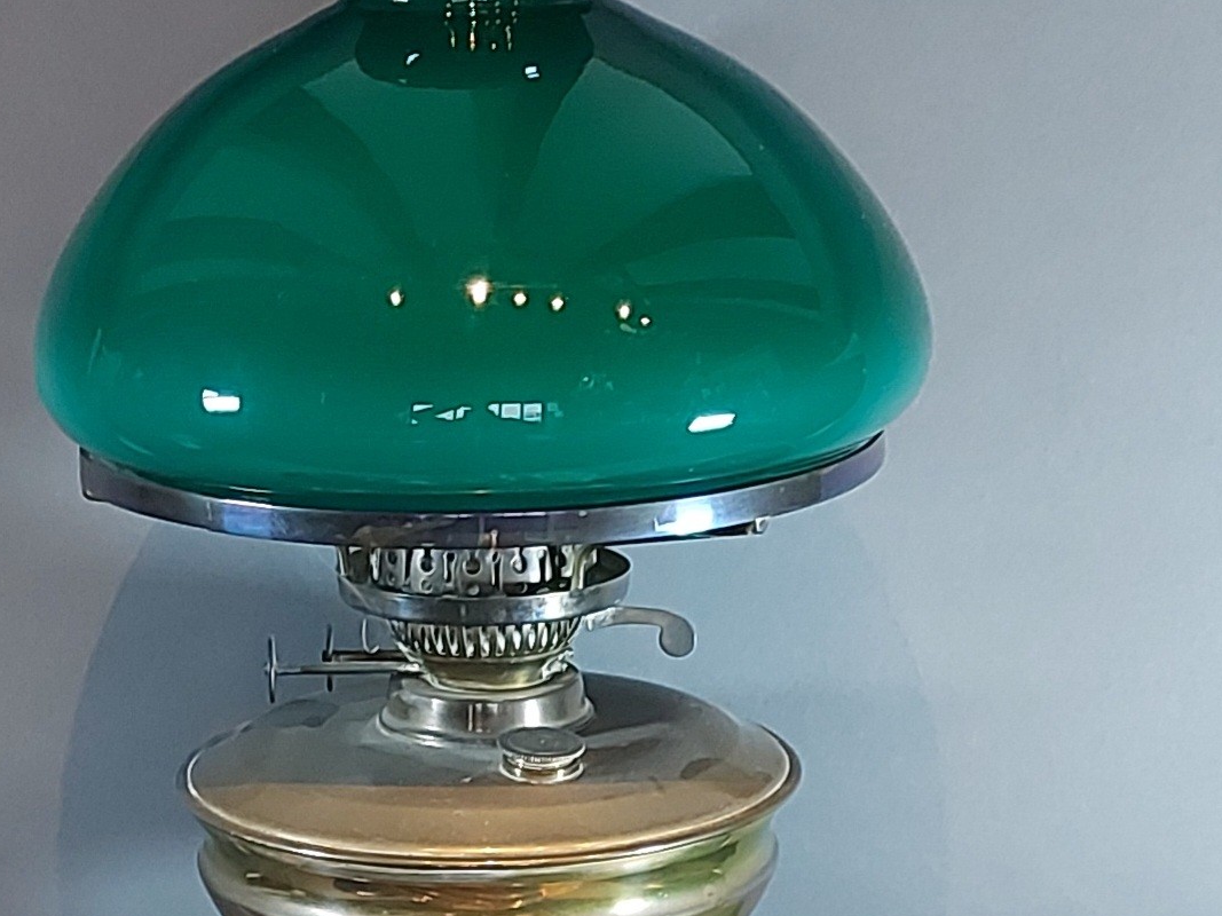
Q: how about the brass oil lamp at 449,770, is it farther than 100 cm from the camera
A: yes
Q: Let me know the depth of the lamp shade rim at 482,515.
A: 146 cm
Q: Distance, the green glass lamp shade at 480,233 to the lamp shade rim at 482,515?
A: 8 cm
